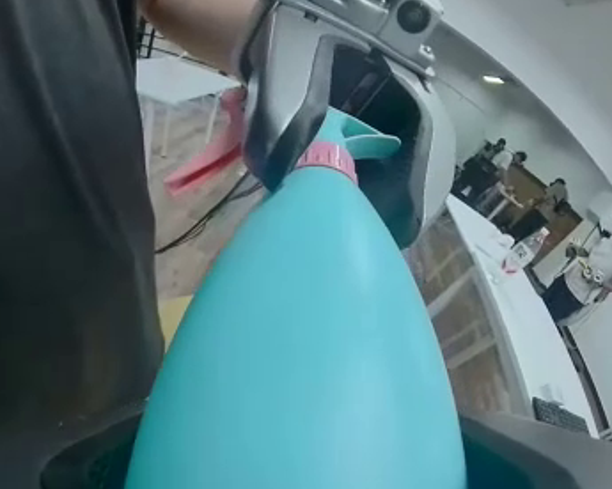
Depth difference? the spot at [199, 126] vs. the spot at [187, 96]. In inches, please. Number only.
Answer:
60.7
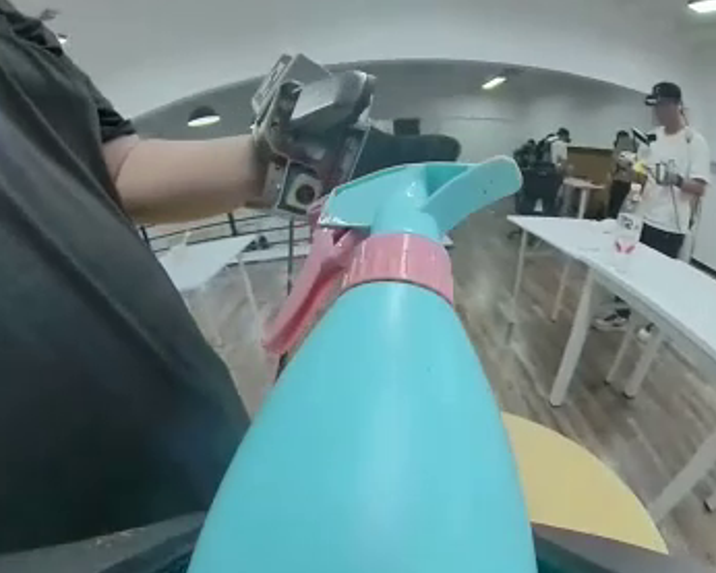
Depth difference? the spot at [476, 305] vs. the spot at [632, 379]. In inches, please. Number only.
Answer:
45.9
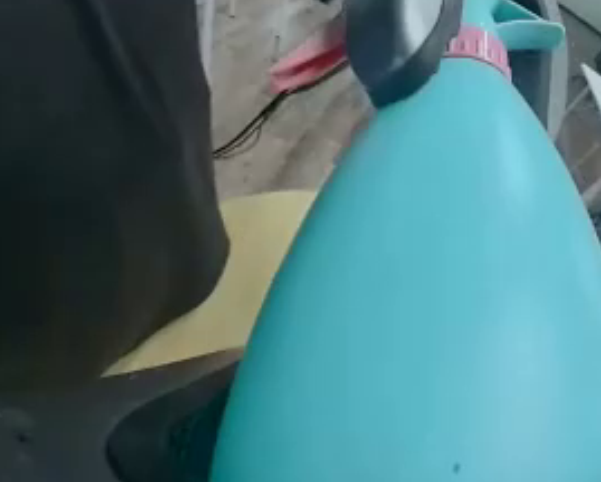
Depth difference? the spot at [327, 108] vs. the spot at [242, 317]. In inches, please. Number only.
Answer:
52.2
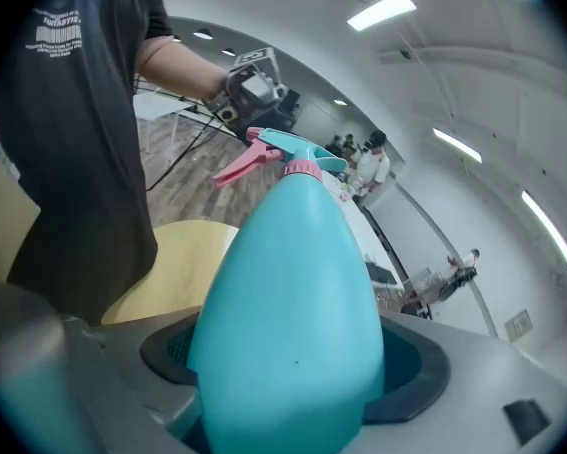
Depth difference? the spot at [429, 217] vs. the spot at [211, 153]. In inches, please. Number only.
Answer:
29.9
